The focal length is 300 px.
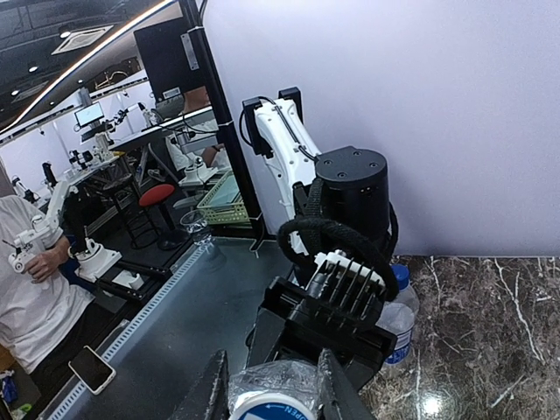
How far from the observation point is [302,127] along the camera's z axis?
1.305 ft

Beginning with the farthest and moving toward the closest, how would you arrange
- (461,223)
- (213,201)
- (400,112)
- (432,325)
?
1. (213,201)
2. (461,223)
3. (400,112)
4. (432,325)

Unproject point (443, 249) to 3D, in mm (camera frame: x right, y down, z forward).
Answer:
(428, 97, 663)

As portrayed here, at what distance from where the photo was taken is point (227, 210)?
3.220ft

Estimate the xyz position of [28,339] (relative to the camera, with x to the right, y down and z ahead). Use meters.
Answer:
(-0.809, 0.425, 0.705)

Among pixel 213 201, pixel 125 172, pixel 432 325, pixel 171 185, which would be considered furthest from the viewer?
pixel 125 172

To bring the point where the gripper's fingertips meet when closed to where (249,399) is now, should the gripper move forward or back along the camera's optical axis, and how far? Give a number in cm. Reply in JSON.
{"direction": "back", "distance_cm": 1.8}

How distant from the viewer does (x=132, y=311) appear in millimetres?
744

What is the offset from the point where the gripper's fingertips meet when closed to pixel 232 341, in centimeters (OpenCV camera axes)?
(-8.4, 22.3, 49.4)

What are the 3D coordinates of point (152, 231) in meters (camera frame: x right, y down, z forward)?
(-1.194, 0.205, 2.847)

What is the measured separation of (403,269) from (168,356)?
52.5 cm

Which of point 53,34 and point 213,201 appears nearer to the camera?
point 213,201

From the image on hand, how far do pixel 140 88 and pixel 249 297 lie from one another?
3605 millimetres

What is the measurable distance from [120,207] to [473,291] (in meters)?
3.111

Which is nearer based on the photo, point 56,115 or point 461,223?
point 461,223

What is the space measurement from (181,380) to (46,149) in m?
3.119

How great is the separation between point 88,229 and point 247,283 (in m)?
2.814

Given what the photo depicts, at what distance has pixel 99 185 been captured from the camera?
9.406ft

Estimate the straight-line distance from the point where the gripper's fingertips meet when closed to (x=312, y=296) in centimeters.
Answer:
4.0

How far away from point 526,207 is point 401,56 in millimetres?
439

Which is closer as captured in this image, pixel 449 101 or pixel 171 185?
pixel 449 101

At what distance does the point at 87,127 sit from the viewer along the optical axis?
9.000 ft

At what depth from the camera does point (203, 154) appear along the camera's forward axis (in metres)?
1.363

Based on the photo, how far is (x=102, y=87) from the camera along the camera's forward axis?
3413 millimetres

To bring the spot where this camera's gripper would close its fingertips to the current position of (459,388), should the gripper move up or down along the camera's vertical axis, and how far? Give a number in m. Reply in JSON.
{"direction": "down", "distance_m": 0.235}

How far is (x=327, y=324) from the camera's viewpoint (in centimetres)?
18.4

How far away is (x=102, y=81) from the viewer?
3564mm
